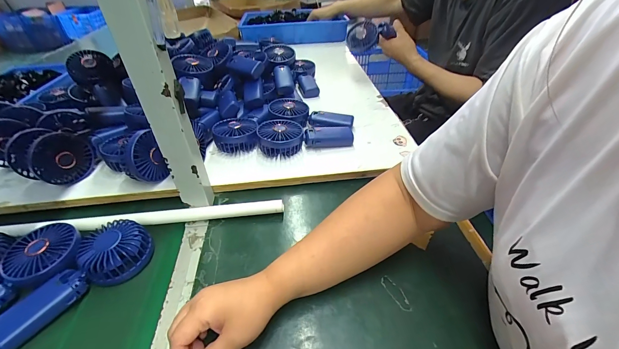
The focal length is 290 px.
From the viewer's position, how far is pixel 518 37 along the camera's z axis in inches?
25.01

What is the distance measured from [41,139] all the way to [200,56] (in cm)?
33.9

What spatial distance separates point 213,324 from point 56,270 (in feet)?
0.810

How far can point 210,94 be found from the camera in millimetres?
626

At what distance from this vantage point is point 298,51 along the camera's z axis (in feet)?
3.660

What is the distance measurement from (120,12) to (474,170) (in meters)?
0.372

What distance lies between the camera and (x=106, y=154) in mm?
499

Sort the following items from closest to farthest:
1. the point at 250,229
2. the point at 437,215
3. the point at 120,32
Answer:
the point at 120,32, the point at 437,215, the point at 250,229

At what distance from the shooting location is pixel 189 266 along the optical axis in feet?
1.331

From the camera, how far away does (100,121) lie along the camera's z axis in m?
0.569

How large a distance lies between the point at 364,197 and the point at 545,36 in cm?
22.6

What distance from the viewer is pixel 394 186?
36.4cm

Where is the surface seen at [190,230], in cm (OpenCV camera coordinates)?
(-18.5, 8.7, 45.4)

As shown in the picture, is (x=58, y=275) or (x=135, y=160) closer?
(x=58, y=275)

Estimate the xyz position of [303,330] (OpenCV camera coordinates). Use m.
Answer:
(-0.007, 0.177, 0.332)

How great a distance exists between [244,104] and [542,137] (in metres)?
0.557

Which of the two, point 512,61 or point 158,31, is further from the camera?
point 158,31

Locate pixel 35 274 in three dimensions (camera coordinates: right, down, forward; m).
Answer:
(-0.343, 0.125, 0.365)

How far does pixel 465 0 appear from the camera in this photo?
2.546ft

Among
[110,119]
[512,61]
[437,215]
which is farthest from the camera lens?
[110,119]

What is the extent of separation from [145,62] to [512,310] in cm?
41.8

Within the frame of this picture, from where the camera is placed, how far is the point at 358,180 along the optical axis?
525mm

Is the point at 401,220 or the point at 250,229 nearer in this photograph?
the point at 401,220
